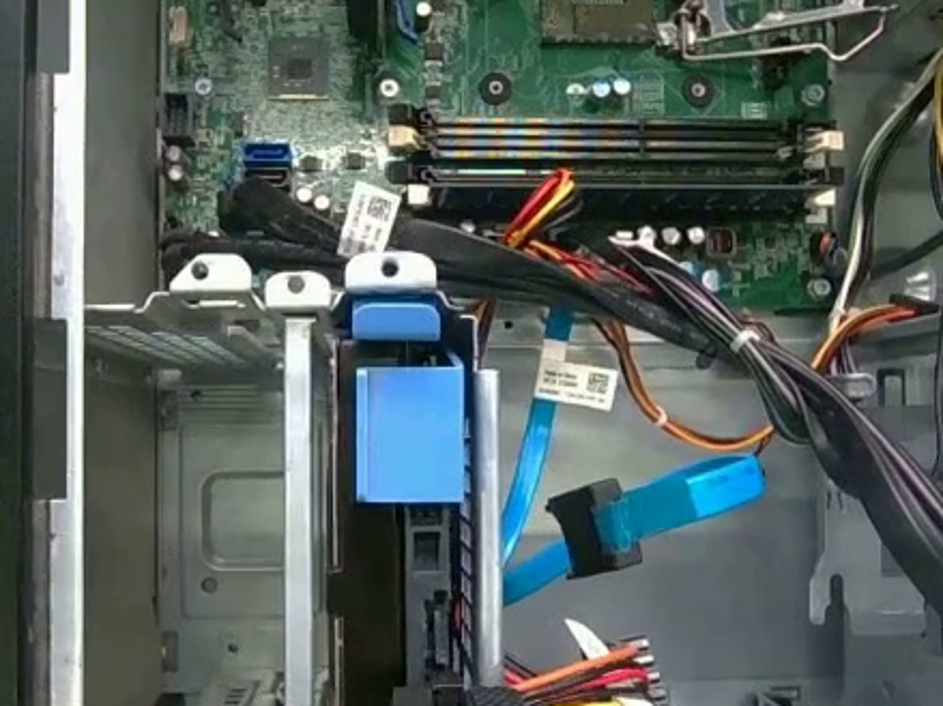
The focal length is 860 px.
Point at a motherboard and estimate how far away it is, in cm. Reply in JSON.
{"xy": [441, 41], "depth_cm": 30.7}
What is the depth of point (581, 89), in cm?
31.0
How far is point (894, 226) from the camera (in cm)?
32.1
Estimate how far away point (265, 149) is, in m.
0.299
